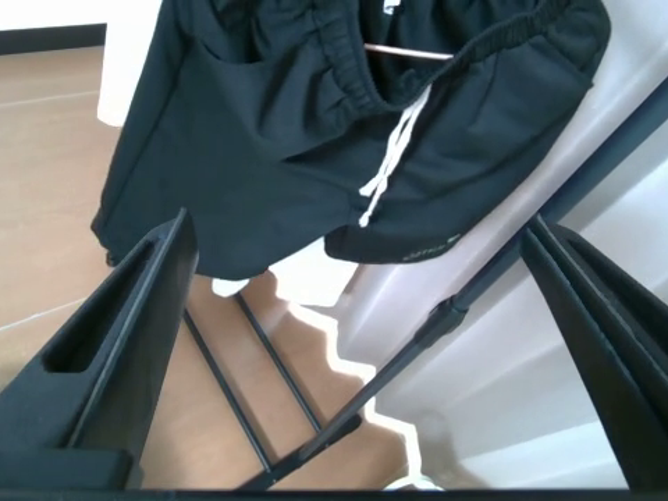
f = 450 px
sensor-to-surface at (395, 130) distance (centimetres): 48
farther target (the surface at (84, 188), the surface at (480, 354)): surface at (84, 188)
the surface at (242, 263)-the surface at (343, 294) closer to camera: surface at (242, 263)
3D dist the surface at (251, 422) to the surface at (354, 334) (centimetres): 36
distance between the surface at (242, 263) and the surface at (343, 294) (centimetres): 63
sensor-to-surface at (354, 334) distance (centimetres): 124
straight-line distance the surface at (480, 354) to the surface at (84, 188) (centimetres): 130
